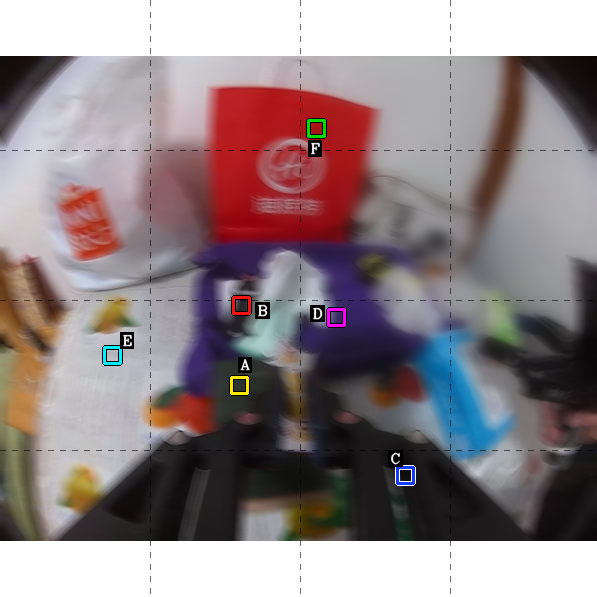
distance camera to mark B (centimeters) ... 24
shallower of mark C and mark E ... mark C
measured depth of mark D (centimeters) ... 30
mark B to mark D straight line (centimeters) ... 13
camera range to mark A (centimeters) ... 16
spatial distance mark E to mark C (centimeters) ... 30
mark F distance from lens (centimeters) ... 23
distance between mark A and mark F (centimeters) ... 32
